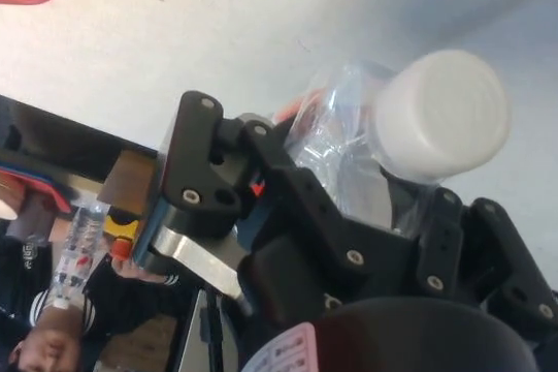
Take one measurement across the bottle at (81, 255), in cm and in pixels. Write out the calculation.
Real size ≈ 6.8 cm
Opposite edges: (63, 249), (93, 260)
Size in the image = √((93 − 63)² + (260 − 249)²) = 32 px
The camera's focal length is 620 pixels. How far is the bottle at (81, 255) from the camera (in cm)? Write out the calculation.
Distance = focal length × real size / size in the image = 620 × 6.8 / 32 = 131.8 cm
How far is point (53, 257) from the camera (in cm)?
183.0
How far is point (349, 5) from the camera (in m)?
0.32
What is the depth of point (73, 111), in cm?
58.5
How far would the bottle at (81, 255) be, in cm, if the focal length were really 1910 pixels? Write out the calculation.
Distance = focal length × real size / size in the image = 1910 × 6.8 / 32 = 405.9 cm
